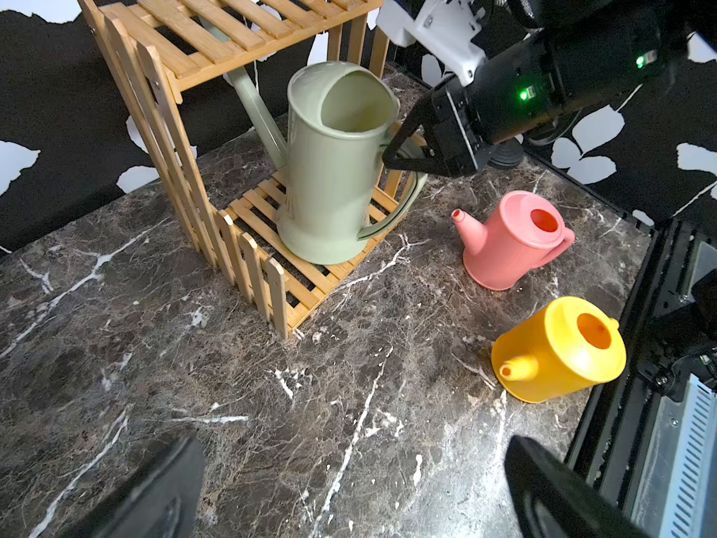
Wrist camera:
If the top tier were knocked straight sideways toward the farther of the photo's left and right edges, which edge would it head for, left or right?
right
If the top tier were pushed sideways toward the image's nearest edge, would it go right or left?
left
